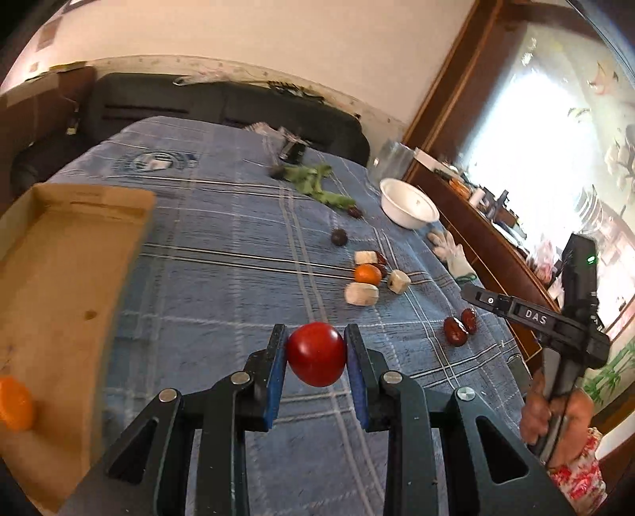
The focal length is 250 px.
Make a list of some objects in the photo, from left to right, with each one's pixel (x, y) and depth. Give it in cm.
- dark round fruit: [277, 172], 42.9 cm
- green leafy vegetable: [307, 180], 45.4 cm
- dark round fruit: [339, 237], 33.9 cm
- beige cylindrical piece: [356, 293], 25.9 cm
- orange ball: [367, 273], 29.1 cm
- clear plastic container: [393, 159], 55.7 cm
- beige cylindrical piece: [398, 282], 31.1 cm
- white bowl: [404, 204], 54.9 cm
- white glove: [445, 248], 45.6 cm
- dark round fruit: [456, 335], 28.2 cm

